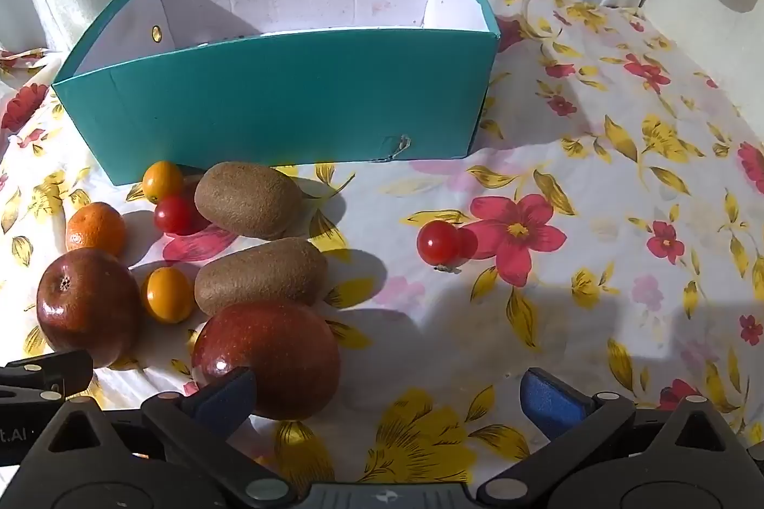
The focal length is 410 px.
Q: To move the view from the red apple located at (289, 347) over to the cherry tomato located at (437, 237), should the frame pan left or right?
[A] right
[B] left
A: A
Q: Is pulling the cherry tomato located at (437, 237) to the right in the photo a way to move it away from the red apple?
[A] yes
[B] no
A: A
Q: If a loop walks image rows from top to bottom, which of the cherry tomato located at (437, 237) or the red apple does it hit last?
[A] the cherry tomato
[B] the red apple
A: B
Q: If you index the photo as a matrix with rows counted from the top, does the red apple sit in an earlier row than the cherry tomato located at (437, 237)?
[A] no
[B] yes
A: A
